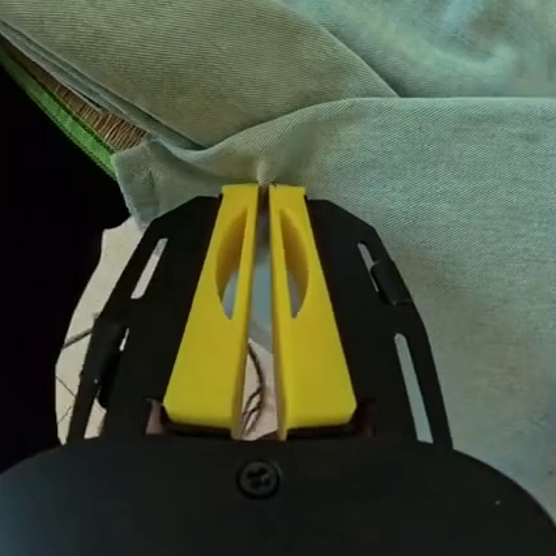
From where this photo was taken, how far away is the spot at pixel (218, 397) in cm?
Relative to the camera, the spot at pixel (218, 397) sits at a depth of 7cm.
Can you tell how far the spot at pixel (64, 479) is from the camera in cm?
The spot at pixel (64, 479) sits 5cm from the camera.
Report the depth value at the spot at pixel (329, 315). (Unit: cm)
The spot at pixel (329, 315) has a depth from the camera of 8cm.
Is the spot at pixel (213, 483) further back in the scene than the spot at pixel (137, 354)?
No.
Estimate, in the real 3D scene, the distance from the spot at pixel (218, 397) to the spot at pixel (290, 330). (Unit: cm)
The 3D distance between the spot at pixel (218, 397) and the spot at pixel (290, 330) comes to 2cm.
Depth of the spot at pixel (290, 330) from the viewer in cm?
The depth of the spot at pixel (290, 330) is 8cm.
